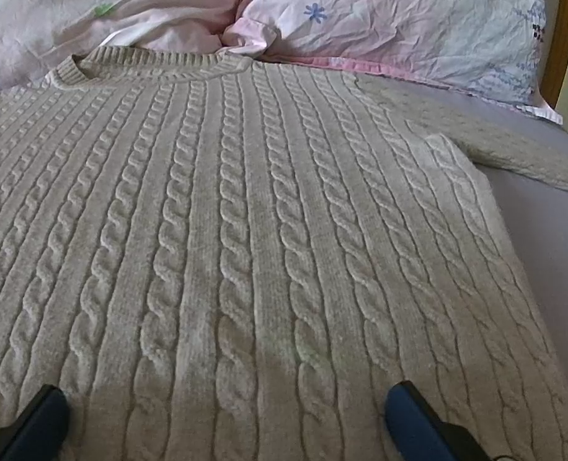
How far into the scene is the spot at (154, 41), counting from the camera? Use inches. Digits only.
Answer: 14.4
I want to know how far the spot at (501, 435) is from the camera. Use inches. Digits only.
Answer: 3.6
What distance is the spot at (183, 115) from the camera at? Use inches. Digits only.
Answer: 9.5
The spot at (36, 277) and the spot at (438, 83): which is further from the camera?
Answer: spot at (438, 83)
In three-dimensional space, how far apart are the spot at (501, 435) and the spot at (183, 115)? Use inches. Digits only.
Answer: 9.6
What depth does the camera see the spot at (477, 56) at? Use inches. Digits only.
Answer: 16.2
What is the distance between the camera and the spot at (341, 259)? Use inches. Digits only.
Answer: 5.6
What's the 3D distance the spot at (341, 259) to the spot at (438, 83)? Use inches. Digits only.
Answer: 16.0
